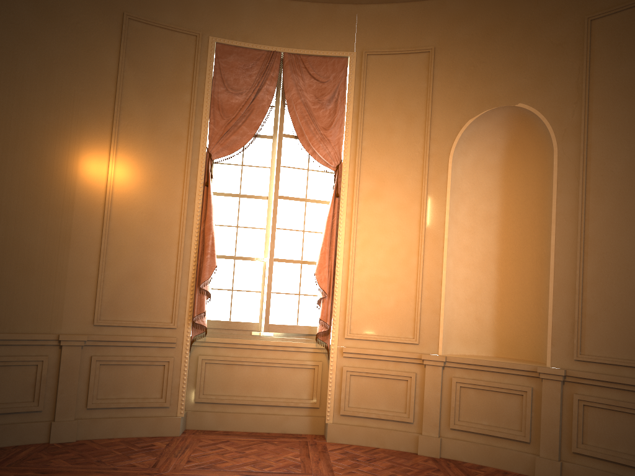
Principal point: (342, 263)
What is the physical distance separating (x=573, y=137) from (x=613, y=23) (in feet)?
3.06

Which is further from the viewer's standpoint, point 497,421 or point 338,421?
point 338,421

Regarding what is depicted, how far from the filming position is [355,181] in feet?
17.4

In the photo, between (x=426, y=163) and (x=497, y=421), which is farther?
(x=426, y=163)

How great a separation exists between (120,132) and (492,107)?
3.35m

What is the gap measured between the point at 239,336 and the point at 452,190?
2479 mm

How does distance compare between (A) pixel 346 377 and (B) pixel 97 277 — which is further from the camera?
(A) pixel 346 377

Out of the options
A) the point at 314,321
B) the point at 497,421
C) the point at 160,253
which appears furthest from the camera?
the point at 314,321

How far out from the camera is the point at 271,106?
5.39 metres

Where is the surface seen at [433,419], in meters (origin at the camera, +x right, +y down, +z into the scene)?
(0.81, 1.38, 4.88)

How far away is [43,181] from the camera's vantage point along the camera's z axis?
4.56 m

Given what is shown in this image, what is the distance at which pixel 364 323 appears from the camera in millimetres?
5184

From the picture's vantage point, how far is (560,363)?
14.5 feet

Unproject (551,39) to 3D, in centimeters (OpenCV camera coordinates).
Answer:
(179, -192, 472)

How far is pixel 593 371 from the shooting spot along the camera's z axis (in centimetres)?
424

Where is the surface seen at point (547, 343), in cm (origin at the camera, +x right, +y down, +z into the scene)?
(167, 66, 449)

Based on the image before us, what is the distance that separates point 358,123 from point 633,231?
2.63 meters

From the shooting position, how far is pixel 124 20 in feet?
16.2

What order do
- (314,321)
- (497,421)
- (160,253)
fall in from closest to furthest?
(497,421) < (160,253) < (314,321)

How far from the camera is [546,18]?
15.7 feet

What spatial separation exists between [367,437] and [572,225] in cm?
258

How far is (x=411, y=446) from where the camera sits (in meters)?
4.94

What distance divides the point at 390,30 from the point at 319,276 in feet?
8.24
